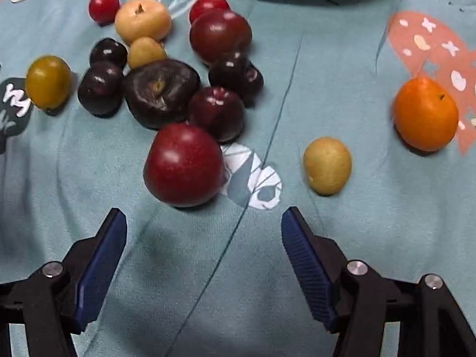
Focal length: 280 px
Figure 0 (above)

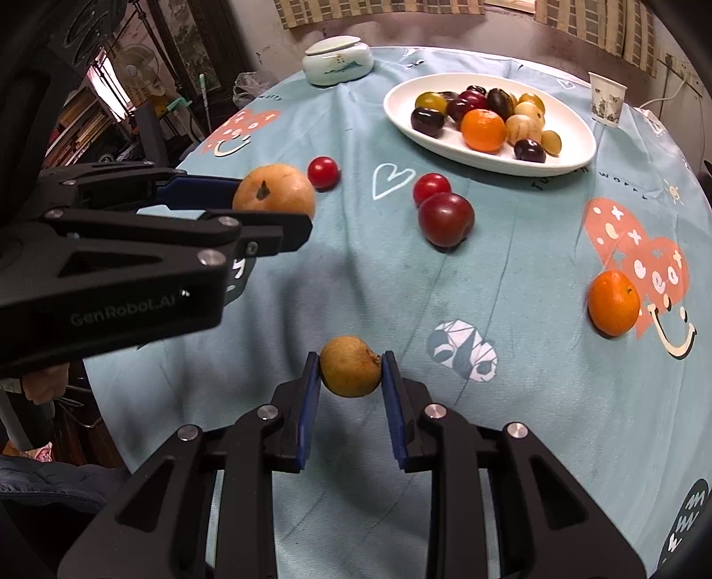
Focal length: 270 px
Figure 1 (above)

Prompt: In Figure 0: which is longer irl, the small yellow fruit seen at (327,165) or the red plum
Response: The red plum.

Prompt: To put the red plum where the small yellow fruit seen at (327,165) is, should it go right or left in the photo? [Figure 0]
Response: Right.

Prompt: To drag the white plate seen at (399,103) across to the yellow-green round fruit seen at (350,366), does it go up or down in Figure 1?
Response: Down.

